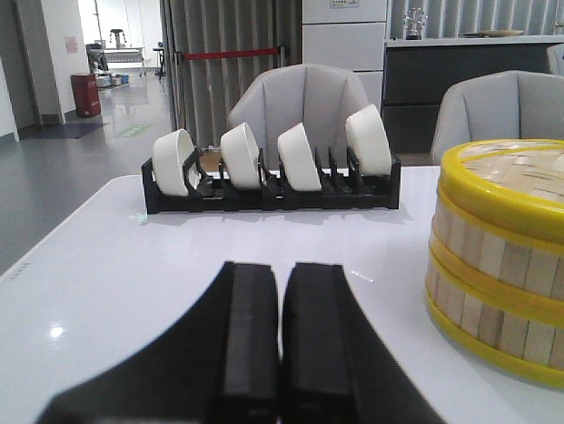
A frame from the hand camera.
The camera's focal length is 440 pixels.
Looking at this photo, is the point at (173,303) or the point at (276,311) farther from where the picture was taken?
The point at (173,303) lies farther out.
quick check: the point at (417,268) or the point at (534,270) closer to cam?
The point at (534,270) is nearer.
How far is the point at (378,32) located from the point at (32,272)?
Best guess: 300.2 cm.
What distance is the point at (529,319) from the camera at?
The depth is 34.9 cm.
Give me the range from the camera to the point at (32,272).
Around 55.1 cm.
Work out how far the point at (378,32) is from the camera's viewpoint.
It's about 306.6 cm away.
